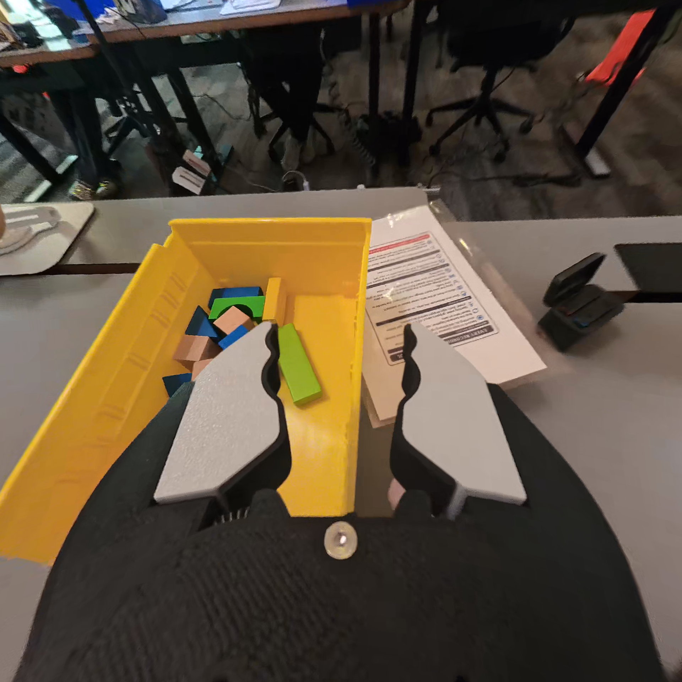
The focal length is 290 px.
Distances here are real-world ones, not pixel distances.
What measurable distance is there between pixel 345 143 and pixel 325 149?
154 mm

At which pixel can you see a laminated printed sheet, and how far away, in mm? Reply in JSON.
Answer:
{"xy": [443, 295], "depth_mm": 345}

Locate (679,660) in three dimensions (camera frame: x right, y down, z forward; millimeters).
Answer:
(274, 259, 232)

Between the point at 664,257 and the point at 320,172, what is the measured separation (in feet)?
5.89

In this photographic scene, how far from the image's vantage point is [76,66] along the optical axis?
4.042 ft

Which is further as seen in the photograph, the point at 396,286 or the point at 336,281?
the point at 396,286

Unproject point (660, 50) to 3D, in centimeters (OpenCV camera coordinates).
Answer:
(253.3, -230.5, 227.1)

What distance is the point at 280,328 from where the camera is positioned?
31.7 centimetres

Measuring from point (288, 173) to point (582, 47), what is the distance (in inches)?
111.77

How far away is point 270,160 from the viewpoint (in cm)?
194.2

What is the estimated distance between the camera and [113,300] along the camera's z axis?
38.6 cm

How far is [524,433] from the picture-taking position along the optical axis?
74 millimetres

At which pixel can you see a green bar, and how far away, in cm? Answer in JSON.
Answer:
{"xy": [297, 363], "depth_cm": 29.4}

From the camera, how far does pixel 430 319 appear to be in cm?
32.9

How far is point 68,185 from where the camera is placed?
2005 millimetres

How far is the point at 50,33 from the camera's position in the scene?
4.104 feet

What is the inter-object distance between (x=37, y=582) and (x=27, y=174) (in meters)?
3.14

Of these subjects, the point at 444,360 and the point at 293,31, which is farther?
the point at 293,31

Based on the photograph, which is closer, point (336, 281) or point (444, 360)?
point (444, 360)

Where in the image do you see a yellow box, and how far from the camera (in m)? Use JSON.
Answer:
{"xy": [111, 369], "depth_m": 0.232}

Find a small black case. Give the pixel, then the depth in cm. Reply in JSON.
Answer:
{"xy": [579, 302], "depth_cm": 34.7}
